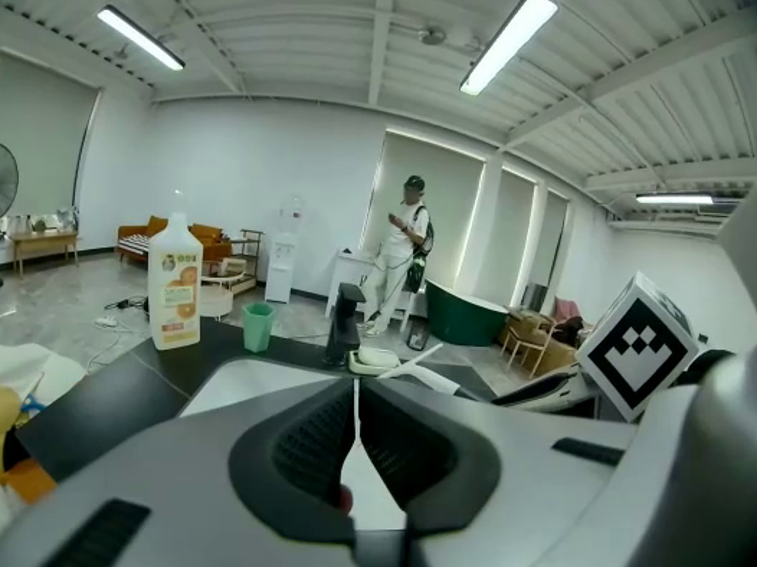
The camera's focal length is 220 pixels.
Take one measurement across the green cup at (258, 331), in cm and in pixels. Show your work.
True size ~ 11.5 cm
Endpoints: (258, 302), (258, 353)
Size in the image = 353 - 302 = 51 px
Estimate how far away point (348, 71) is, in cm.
217.8
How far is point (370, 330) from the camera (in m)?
2.48
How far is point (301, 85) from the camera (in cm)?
254.4
